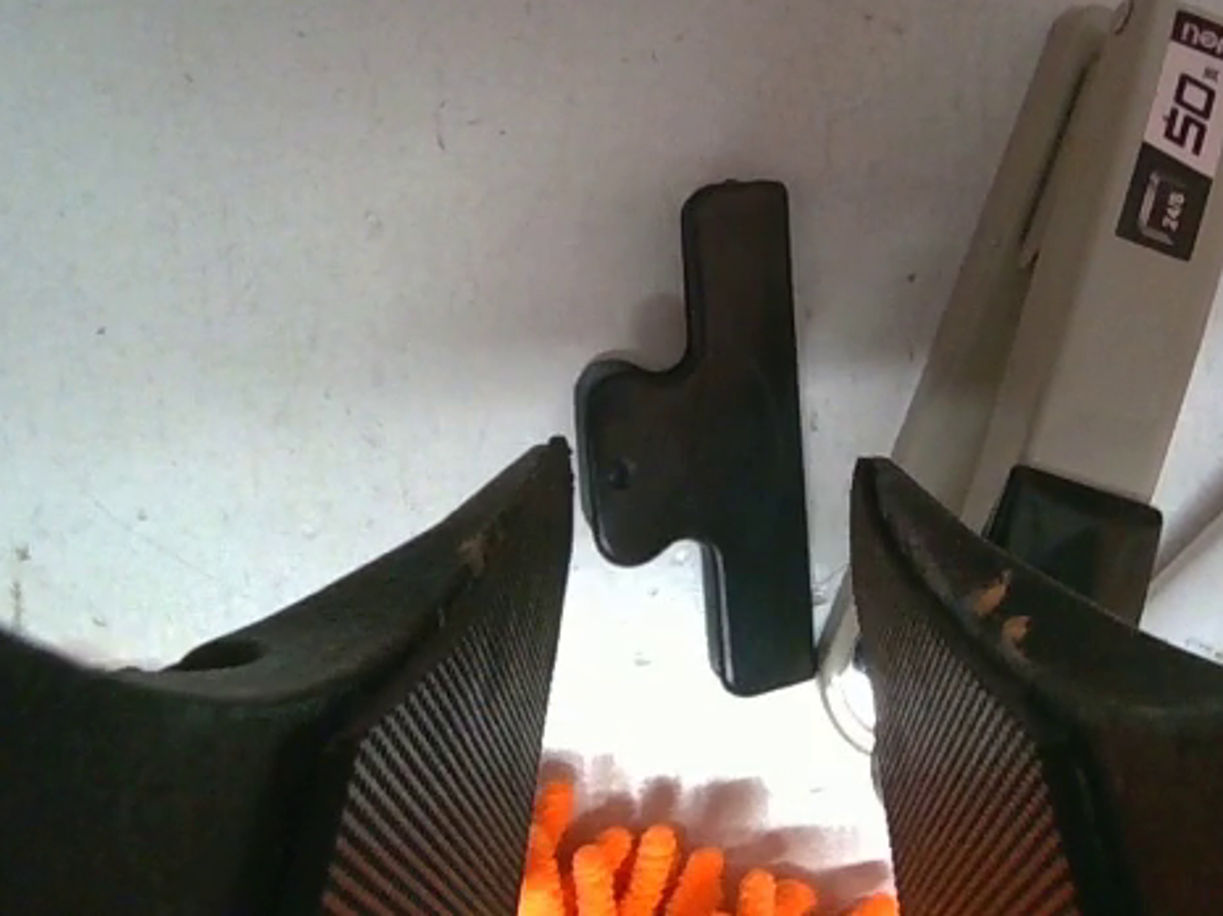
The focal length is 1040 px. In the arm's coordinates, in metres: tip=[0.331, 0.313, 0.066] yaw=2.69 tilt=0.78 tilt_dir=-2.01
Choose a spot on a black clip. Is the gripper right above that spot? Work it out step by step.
Black clip: pixel (693, 446)
Where the gripper would land: (716, 420)
Offset right in the picture ≈ -0.004 m
Offset up in the picture ≈ -0.005 m
Picture right, in the arm's axes = (cos(yaw), sin(yaw)) = (cos(2.69), sin(2.69)) = (-0.900, 0.436)
Picture up, in the arm's axes = (-sin(yaw), cos(yaw)) = (-0.436, -0.900)
Move = offset right · picture right + offset up · picture up = -0.004 · (-0.900, 0.436) + (-0.005) · (-0.436, -0.900) = (0.006, 0.003) m
New position = tip + move = (0.331, 0.313) + (0.006, 0.003) = (0.337, 0.316) m
Distance to move = √(0.006² + 0.003²) = 0.007 m
Lined up (within 0.02 m)? 0.007 < 0.02, so yes
